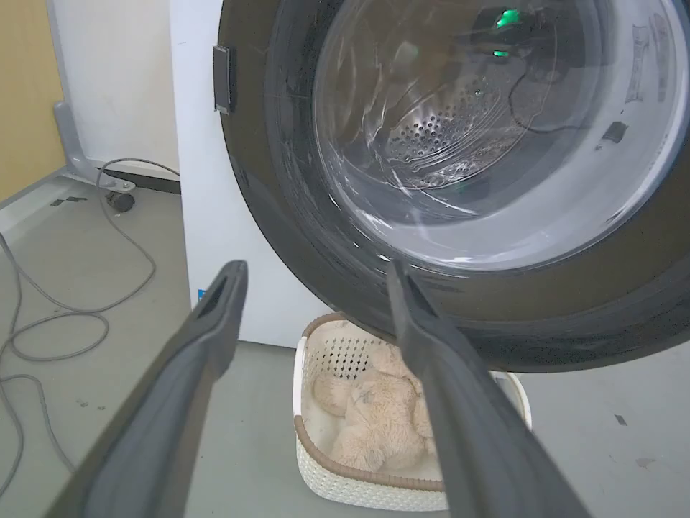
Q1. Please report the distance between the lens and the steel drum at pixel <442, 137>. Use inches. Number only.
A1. 18

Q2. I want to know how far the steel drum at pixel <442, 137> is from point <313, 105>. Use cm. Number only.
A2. 18

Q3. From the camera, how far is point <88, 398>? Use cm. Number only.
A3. 53

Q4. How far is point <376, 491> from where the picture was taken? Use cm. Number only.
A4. 42

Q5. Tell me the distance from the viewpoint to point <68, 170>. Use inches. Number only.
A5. 36

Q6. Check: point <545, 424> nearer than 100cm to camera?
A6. yes

